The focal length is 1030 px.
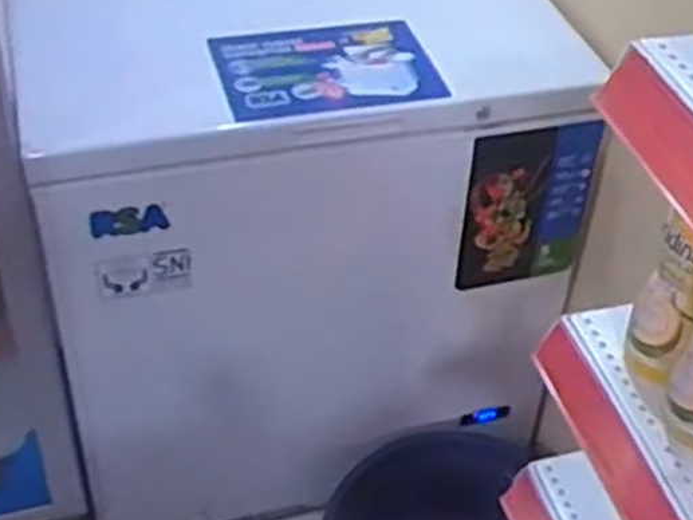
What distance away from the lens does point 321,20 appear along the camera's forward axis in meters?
1.786

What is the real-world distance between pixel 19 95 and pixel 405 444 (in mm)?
926

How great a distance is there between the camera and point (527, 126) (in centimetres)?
144.6

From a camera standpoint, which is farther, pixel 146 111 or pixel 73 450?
pixel 73 450

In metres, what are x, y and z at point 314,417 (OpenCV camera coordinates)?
(-0.054, 0.268, 1.773)

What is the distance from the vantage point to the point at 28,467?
5.407 ft

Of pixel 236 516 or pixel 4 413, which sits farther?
pixel 236 516

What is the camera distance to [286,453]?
1.805 metres

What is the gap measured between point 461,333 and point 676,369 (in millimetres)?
1069

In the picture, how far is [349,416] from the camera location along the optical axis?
1790 millimetres

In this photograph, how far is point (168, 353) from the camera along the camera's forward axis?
1.587m

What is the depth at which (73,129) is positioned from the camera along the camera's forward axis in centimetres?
132.6

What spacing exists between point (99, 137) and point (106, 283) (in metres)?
0.214

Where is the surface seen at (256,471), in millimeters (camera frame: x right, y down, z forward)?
(-154, 365, 1810)

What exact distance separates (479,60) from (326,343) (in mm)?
552

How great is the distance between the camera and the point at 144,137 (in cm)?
140.2

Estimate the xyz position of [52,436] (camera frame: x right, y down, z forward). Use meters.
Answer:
(-0.448, 0.269, 1.624)

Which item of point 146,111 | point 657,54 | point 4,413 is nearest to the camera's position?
point 657,54

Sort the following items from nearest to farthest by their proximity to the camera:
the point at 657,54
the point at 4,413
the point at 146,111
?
the point at 657,54, the point at 146,111, the point at 4,413

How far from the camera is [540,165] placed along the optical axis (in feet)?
4.938

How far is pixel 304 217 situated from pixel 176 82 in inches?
10.47

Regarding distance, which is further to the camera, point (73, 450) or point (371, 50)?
point (73, 450)

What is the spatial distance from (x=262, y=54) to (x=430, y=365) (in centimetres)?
61.5
